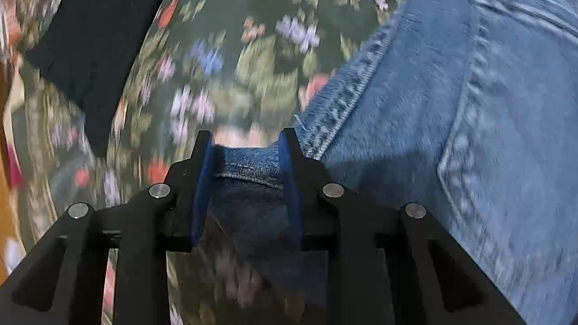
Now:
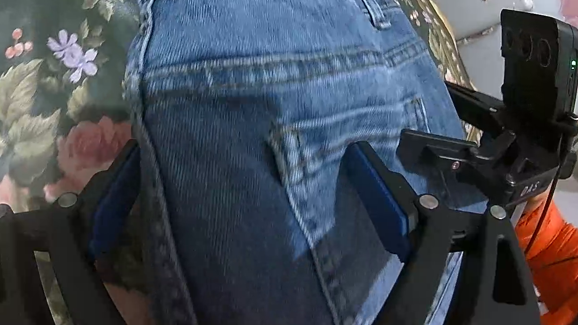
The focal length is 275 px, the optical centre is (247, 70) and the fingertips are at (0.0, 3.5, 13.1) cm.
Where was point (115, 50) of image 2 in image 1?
[329, 25]
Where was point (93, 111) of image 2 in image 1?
[323, 70]
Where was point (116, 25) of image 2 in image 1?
[323, 9]
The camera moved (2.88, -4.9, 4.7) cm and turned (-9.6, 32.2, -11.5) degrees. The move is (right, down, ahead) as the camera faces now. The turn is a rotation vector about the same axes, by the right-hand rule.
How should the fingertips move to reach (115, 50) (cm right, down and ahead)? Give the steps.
Match in image 1: (329, 25)
Lens distortion: significant, but it mostly cancels in the depth
Corrected for the turn = (329, 25) rotated by (9.6, -32.2, 11.5) degrees = (184, -22)
Disparity in y = -22 - 50 = -72 px
Pixels from centre = -22 - 70 = -92 px
Depth = (focal length × move down - pixels from centre × move ahead) / disparity = (275 × (-4.9) - (-92) × 4.7) / (-72) = (-1347.5 - (-432.4)) / (-72) = -915.1 / (-72) = 12.7 cm
Right of the camera ≈ -6.6 cm
Down from the camera ≈ -1.0 cm
From the fingertips = (right, down, depth) - fingertips = (-6.6, -1.0, 12.7) - (0.0, 3.5, 13.1) = (-6.6, -4.5, -0.4) cm
Between the fingers? no
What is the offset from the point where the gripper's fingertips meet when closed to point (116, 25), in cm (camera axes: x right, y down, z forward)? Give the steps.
Match in image 1: (323, 9)
Lens distortion: significant, but it mostly cancels in the depth
Corrected for the turn = (323, 9) rotated by (9.6, -32.2, 11.5) degrees = (181, -41)
Disparity in y = -41 - 25 = -66 px
Pixels from centre = -41 - 70 = -111 px
Depth = (focal length × move down - pixels from centre × move ahead) / disparity = (275 × (-4.9) - (-111) × 4.7) / (-66) = (-1347.5 - (-521.7)) / (-66) = -825.8 / (-66) = 12.5 cm
Right of the camera ≈ -6.6 cm
Down from the camera ≈ -2.2 cm
From the fingertips = (right, down, depth) - fingertips = (-6.6, -2.2, 12.5) - (0.0, 3.5, 13.1) = (-6.6, -5.7, -0.6) cm
Between the fingers? no
